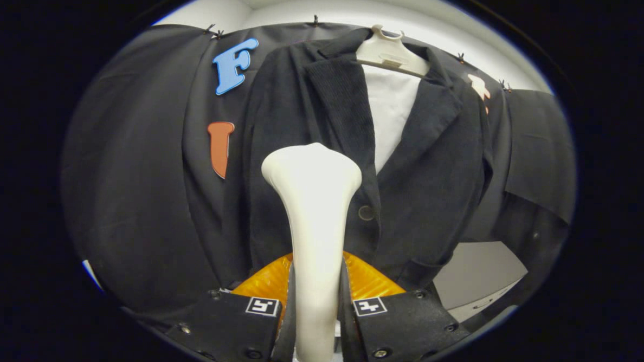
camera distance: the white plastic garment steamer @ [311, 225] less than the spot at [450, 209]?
Yes.
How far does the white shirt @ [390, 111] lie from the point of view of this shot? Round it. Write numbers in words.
Seventeen centimetres.
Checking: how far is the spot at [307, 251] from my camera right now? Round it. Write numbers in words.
Ten centimetres.
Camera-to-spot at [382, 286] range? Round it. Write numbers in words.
Eight centimetres.
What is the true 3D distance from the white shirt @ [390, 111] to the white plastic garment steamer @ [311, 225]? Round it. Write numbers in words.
Sixteen centimetres.
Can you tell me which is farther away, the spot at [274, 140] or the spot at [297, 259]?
The spot at [274, 140].
